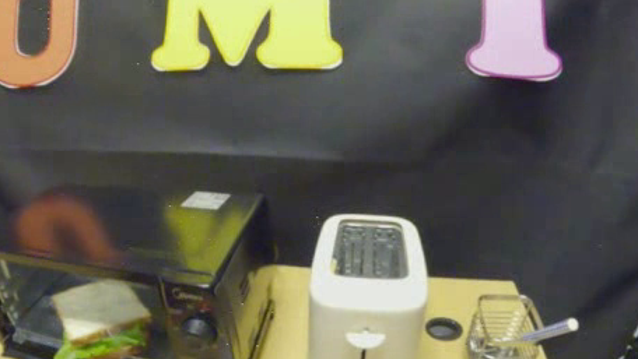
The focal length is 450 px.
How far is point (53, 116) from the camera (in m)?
0.861
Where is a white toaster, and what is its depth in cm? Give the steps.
Location: (371, 278)
Endpoints: (309, 304), (424, 308)
Apparent size = sqrt((424 - 309)^2 + (308 - 304)^2) = 115 px
Actual size ≈ 11.3 cm
Distance from the camera = focal length * actual size / apparent size = 450 * 11.3 / 115 = 44.2 cm
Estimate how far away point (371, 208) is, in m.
0.821
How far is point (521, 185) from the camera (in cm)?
75.0
